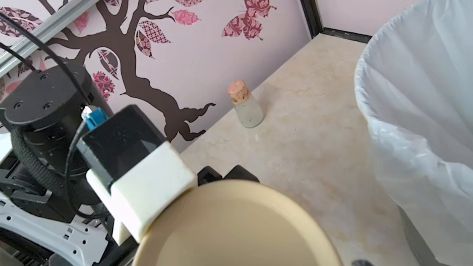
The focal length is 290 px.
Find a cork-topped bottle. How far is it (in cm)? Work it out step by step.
Position in the image: (247, 107)
Endpoints: (234, 81), (255, 125)
Size in pixels = sqrt((255 - 234)**2 + (125 - 81)**2) = 49 px
True size ~ 12.4 cm
Distance = focal length * true size / size in pixels = 290 * 12.4 / 49 = 73.4 cm
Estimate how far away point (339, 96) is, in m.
0.68
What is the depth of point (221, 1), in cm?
77.2
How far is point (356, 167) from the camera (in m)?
0.54
